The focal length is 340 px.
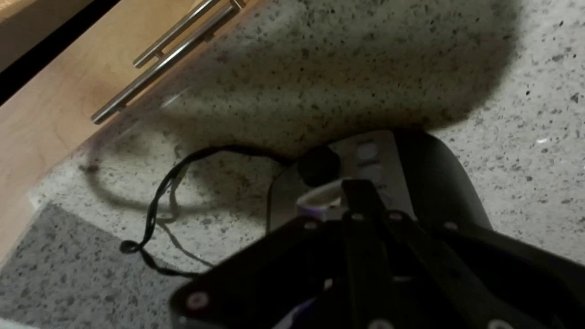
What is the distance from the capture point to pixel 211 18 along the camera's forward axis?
288 mm

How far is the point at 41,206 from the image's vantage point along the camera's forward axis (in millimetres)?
316

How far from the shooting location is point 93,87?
1.415ft

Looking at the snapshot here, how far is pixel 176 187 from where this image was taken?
11.88 inches

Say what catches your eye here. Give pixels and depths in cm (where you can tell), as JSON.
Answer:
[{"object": "black knob", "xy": [319, 166], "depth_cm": 21.9}, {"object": "thin black cord", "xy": [157, 200]}]

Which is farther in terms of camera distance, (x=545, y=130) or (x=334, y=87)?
(x=545, y=130)

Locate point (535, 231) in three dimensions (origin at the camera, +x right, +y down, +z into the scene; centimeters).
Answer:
(24.5, 6.8, 34.2)

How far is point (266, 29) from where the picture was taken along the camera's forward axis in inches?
8.01

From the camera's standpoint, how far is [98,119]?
0.35 meters

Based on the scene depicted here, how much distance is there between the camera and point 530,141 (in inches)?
10.19

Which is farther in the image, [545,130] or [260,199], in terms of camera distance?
[260,199]

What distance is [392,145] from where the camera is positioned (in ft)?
0.70

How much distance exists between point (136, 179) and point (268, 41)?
0.17 metres

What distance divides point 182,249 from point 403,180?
0.27 m

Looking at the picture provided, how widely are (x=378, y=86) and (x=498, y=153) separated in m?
0.12

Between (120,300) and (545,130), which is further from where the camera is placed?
(120,300)

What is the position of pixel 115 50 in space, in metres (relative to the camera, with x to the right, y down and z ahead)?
(-0.262, -0.168, 0.489)

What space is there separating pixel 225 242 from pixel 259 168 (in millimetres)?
124
